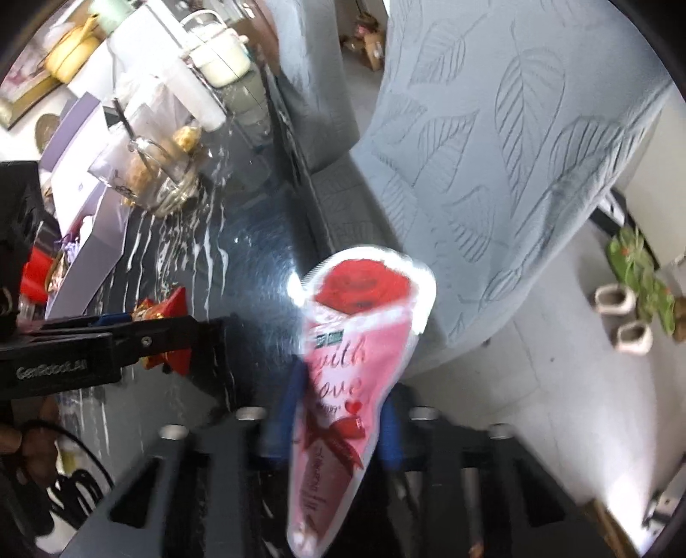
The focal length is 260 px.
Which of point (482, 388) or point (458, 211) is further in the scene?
point (482, 388)

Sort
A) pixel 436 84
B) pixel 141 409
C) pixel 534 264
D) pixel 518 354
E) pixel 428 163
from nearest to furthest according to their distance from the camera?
pixel 141 409
pixel 534 264
pixel 436 84
pixel 428 163
pixel 518 354

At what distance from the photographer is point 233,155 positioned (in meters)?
0.231

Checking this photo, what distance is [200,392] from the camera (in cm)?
14.2

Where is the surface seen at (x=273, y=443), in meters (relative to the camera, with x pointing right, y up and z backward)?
(-0.020, -0.046, -0.070)

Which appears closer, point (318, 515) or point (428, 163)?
point (318, 515)

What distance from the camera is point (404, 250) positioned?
1.315 feet

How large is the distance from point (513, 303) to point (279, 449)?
0.325 meters

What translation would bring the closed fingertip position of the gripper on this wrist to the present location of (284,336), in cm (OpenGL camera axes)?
(-3.0, 1.3, -0.9)

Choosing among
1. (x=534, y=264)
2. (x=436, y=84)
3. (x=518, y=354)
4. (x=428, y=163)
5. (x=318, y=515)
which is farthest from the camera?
(x=518, y=354)

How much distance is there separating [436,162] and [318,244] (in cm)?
24.2

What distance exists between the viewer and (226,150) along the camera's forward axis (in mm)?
241

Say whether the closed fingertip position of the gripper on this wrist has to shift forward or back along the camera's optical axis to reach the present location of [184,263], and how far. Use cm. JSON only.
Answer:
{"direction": "forward", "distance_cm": 6.1}

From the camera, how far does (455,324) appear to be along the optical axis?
1.076ft

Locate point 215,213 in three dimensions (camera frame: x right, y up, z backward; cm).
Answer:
(-10.2, 6.7, -19.9)

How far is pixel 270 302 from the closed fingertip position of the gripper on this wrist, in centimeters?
5.4

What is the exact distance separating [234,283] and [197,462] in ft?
0.386

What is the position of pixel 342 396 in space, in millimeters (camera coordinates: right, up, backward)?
(2, -41, -99)

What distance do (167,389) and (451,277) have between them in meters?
0.331

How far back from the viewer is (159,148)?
172 millimetres

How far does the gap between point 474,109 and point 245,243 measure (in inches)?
10.55

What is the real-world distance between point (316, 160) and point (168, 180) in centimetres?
47.0

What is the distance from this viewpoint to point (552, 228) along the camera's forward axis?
0.175m

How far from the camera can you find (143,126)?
147mm

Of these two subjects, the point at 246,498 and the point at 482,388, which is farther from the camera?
the point at 482,388

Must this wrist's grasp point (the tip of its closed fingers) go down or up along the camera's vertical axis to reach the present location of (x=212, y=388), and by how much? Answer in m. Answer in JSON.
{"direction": "down", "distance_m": 0.021}

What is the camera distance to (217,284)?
0.551 feet
